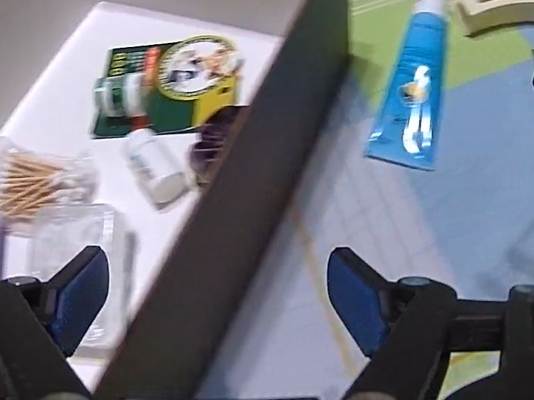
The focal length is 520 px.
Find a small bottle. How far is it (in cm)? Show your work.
Position in the image: (159, 174)
Edges: (131, 132), (175, 198)
Size in the image = sqrt((175 - 131)^2 + (198 - 132)^2) = 79 px
Physical size ≈ 5.4 cm
Depth = focal length * physical size / size in the image = 520 * 5.4 / 79 = 35.5 cm
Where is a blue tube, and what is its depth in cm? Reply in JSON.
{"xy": [405, 133], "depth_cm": 33.2}
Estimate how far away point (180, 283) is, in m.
0.211
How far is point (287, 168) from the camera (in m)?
0.306
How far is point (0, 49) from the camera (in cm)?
38.6
